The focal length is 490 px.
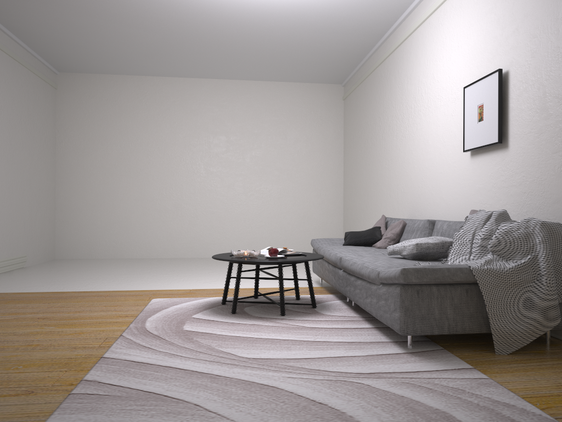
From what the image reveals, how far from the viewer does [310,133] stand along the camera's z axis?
9.02 meters

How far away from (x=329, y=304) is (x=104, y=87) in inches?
250

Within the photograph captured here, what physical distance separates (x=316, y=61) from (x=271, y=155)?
1969 millimetres

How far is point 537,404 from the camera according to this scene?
2054mm

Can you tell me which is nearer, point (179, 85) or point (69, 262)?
point (69, 262)

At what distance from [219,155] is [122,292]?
433cm

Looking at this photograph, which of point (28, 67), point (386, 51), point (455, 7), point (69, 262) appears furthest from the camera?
point (69, 262)

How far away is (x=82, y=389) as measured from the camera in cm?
218

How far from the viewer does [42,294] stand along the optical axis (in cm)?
471

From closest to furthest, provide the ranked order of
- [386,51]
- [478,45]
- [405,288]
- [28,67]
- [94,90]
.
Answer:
[405,288] → [478,45] → [386,51] → [28,67] → [94,90]

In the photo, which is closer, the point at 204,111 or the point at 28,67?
the point at 28,67

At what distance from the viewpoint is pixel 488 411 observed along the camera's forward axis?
1955 mm

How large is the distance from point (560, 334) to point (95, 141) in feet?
25.4

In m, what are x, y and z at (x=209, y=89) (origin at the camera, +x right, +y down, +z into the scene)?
(-1.64, -2.20, 8.74)

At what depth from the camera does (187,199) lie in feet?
28.5

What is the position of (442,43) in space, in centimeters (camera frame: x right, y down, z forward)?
(143, -169, 489)

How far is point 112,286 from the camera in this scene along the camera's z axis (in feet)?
17.6

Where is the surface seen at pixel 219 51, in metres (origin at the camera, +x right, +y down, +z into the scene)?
(-1.21, -2.39, 7.28)

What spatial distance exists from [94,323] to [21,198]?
4.42m

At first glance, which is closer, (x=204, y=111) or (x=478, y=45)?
(x=478, y=45)

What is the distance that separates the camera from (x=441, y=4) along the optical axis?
4889mm

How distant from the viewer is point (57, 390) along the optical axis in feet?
7.18

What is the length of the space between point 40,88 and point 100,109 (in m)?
1.01
